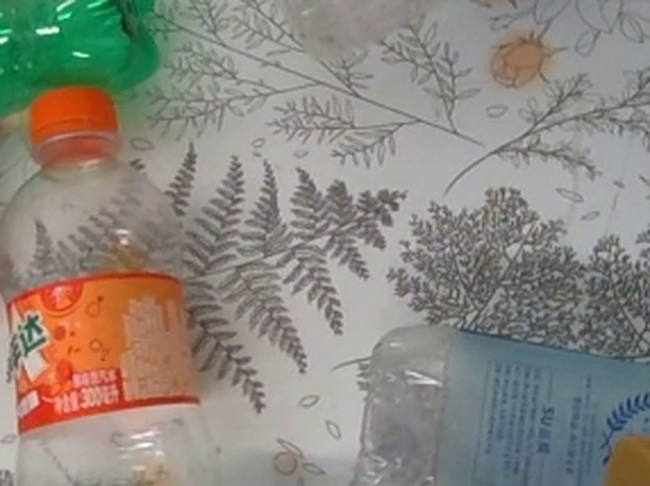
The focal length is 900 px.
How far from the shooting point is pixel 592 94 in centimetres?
31.5

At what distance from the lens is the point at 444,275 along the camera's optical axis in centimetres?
31.1

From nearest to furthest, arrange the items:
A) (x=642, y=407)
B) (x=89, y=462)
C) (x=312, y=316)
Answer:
(x=642, y=407)
(x=89, y=462)
(x=312, y=316)

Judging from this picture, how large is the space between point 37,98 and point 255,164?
8.2 cm

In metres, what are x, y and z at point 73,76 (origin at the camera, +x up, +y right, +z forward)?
(0.058, -0.088, 0.305)

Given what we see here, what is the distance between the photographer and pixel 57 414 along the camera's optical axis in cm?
26.2

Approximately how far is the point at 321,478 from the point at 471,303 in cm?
7.6

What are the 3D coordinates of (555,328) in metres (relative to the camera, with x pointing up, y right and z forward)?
(-0.027, 0.075, 0.301)

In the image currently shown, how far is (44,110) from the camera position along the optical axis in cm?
30.3

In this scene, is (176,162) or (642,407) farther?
(176,162)

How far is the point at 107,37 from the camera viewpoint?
0.990ft

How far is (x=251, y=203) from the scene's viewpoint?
328 millimetres

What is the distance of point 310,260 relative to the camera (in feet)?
1.048

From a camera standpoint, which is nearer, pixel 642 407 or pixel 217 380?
pixel 642 407

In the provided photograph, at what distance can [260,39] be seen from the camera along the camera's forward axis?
0.341m

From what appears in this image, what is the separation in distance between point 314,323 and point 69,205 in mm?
93

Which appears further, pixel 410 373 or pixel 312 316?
pixel 312 316

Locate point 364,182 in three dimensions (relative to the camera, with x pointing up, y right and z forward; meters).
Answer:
(0.022, 0.014, 0.322)

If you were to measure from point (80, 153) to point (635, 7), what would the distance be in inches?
7.96

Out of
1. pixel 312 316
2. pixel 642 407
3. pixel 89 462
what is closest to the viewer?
pixel 642 407

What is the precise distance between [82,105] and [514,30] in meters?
0.157

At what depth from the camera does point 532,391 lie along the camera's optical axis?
0.247 metres

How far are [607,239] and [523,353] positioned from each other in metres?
0.072
